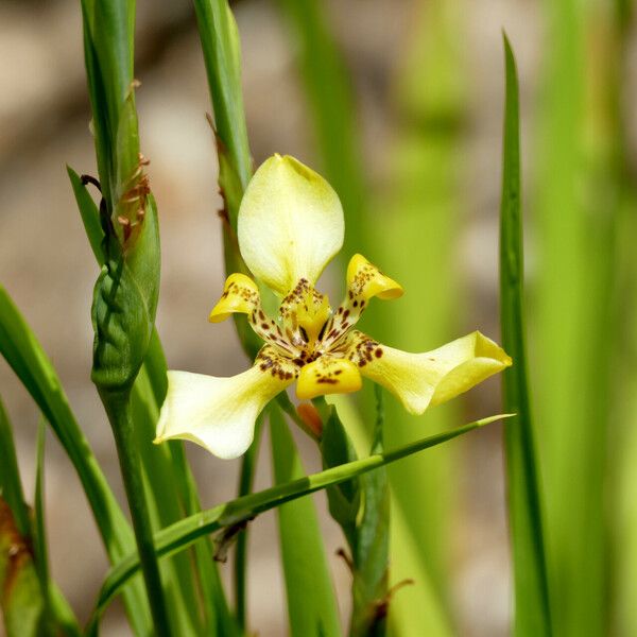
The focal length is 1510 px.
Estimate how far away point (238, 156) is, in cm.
26.9
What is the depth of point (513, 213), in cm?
29.7
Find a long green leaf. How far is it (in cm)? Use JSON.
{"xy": [265, 503], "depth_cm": 25.0}
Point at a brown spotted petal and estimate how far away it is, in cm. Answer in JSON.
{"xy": [428, 367], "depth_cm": 26.5}
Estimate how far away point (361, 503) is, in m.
0.277
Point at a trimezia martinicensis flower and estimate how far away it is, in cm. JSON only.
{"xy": [309, 324], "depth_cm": 28.5}
